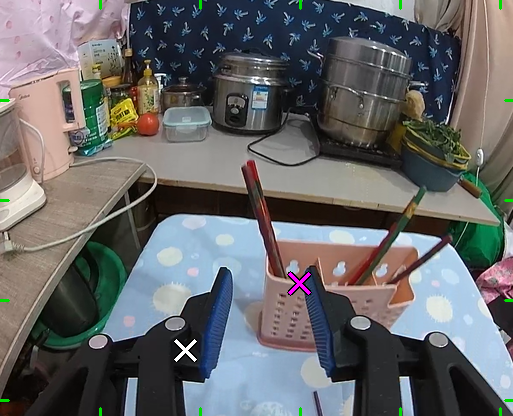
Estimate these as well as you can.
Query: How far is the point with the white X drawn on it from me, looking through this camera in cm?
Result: 7.0 cm.
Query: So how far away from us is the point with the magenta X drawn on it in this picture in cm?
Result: 23.9 cm.
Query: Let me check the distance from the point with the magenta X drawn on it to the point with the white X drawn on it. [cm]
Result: 18.2 cm.
